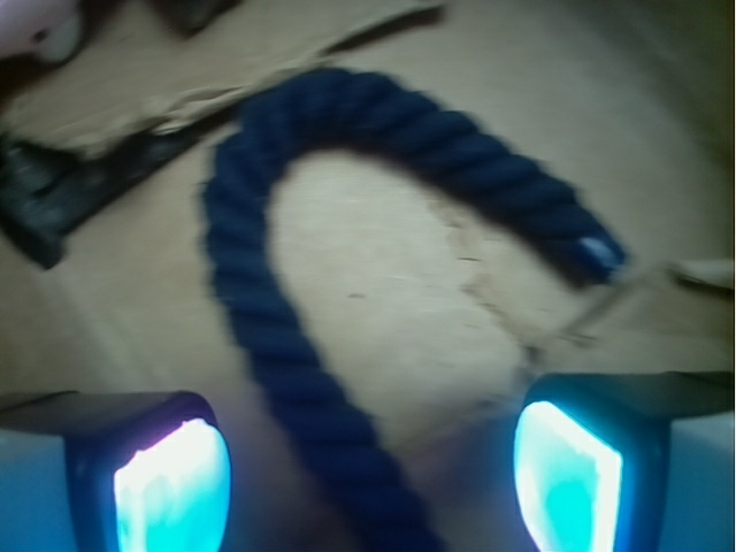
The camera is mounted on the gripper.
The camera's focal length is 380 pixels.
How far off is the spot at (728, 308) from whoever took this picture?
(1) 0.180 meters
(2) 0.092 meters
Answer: 2
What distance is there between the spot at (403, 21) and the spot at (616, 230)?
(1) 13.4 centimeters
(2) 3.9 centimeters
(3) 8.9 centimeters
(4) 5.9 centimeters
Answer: 3
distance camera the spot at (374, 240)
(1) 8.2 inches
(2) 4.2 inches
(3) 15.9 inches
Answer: 2
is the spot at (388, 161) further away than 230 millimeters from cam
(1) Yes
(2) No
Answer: 2
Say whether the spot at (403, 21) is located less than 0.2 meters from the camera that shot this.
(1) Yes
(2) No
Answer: 1
